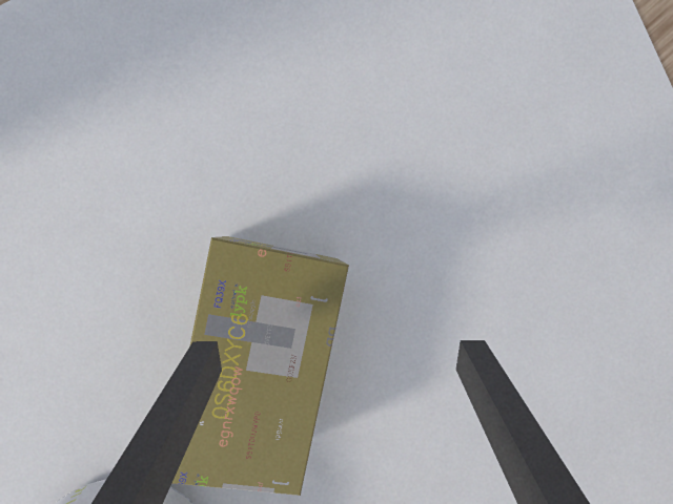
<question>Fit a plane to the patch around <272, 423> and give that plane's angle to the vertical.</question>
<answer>90 degrees</answer>
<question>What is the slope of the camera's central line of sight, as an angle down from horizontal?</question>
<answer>81 degrees</answer>
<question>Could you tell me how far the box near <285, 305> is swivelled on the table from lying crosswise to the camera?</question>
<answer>78 degrees</answer>
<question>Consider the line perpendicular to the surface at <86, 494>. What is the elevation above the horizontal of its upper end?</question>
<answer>0 degrees</answer>
